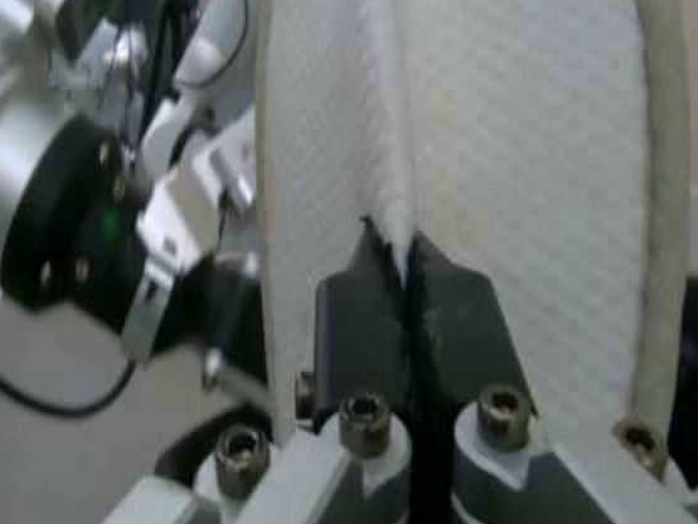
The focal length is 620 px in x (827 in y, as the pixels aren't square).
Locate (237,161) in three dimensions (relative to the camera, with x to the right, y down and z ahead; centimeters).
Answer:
(-5.0, -3.3, 27.0)

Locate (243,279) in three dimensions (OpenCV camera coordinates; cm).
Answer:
(-4.1, 0.5, 23.8)

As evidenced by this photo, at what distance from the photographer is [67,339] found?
595 millimetres

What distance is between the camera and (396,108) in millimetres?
142

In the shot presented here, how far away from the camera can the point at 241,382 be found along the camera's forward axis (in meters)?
0.24

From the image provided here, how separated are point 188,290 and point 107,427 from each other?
44.6cm

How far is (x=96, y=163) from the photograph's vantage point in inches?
9.55

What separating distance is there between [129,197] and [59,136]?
32mm

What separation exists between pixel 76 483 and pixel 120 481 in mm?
44

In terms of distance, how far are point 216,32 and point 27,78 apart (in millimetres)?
744

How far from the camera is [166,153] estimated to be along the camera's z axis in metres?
0.90

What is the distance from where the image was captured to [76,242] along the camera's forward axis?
23.8 cm

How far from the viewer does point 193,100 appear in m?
0.93

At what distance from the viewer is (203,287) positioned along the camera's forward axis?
237 millimetres

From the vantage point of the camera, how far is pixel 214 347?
23.6cm

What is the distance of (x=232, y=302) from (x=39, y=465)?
0.48 meters

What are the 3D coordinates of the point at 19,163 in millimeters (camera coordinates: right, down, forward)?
(-127, -29, 232)
